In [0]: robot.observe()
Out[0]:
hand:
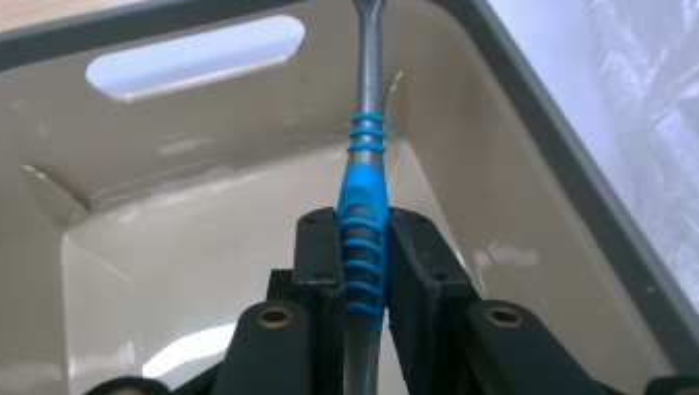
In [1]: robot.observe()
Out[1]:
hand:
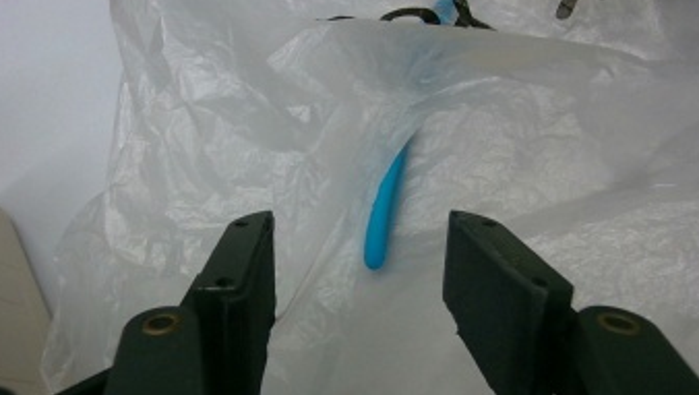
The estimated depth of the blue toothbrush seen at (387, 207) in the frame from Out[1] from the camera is 16.8 centimetres.
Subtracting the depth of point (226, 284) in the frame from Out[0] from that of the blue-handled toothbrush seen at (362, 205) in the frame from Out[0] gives -10.3 centimetres.
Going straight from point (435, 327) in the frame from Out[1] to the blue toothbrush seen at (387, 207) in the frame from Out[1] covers 4.6 centimetres.
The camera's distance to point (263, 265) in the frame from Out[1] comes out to 8.9 centimetres.
